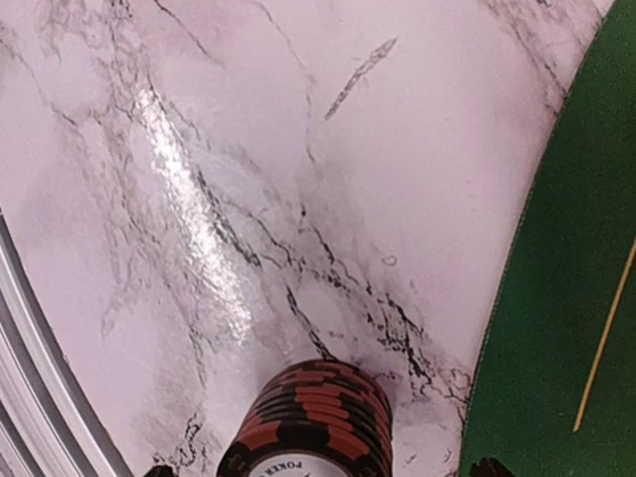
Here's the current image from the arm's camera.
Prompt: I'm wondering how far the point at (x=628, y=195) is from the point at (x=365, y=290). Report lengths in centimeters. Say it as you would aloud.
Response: eight centimetres

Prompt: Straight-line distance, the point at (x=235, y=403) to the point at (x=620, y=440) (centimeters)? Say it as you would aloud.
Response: thirteen centimetres

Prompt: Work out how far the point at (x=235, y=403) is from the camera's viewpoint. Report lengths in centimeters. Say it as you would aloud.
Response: thirteen centimetres

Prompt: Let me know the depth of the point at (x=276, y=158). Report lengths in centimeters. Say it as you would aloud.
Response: twelve centimetres

